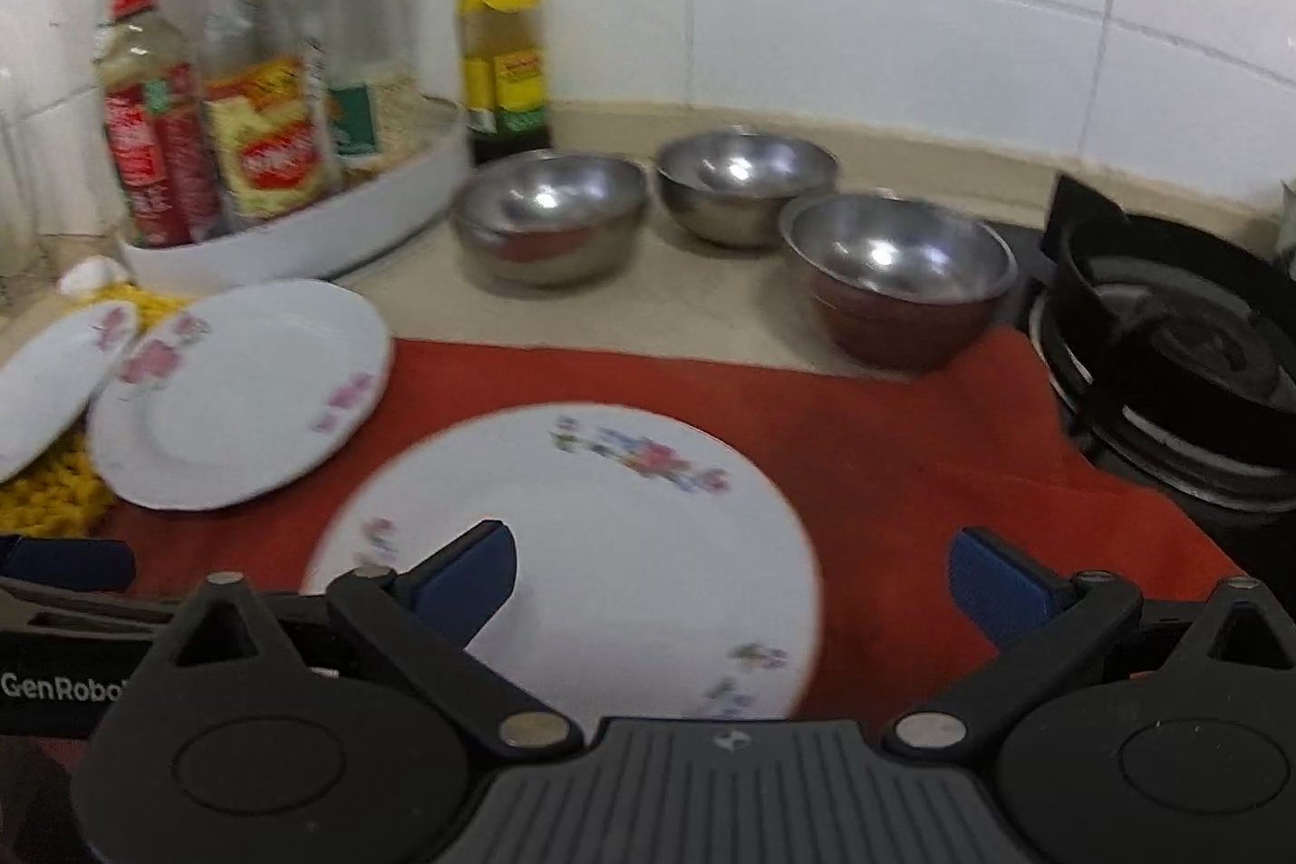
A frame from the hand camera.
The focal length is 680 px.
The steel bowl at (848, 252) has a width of 9.0 cm.
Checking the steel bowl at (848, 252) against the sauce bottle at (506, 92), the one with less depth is the steel bowl.
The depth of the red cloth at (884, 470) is 25.3 cm.
